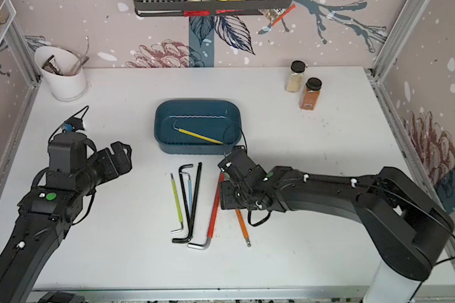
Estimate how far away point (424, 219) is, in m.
0.485
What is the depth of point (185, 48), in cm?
122.0
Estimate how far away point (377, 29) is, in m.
1.186
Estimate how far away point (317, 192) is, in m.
0.581
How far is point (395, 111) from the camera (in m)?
1.191
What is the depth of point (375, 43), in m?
1.219
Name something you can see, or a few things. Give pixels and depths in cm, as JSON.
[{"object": "long black hex key", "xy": [199, 165], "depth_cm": 100.2}, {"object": "yellow sleeved hex key", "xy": [173, 122], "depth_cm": 109.2}, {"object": "pale spice jar", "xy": [294, 83], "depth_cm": 115.9}, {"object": "brown spice jar", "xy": [309, 101], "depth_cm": 110.1}, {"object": "teal plastic storage box", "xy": [188, 127], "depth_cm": 111.2}, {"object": "white utensil holder cup", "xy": [66, 81], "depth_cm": 112.2}]
